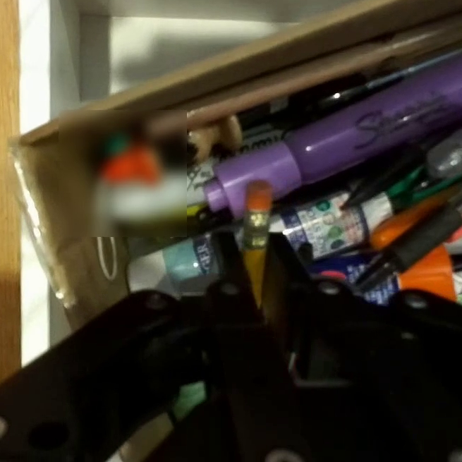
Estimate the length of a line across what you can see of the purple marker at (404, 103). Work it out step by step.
Real size ≈ 1.7 cm
Opposite edges: (396, 84), (419, 137)
Apparent size = √((419 − 396)² + (137 − 84)²) = 58 px
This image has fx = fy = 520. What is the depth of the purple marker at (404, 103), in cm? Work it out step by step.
Distance = focal length × real size / apparent size = 520 × 1.7 / 58 = 15.2 cm
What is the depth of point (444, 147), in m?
0.136
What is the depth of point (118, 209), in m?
0.173
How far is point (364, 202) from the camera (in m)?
0.176
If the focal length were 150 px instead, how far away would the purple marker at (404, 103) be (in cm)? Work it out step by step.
Distance = focal length × real size / apparent size = 150 × 1.7 / 58 = 4.4 cm
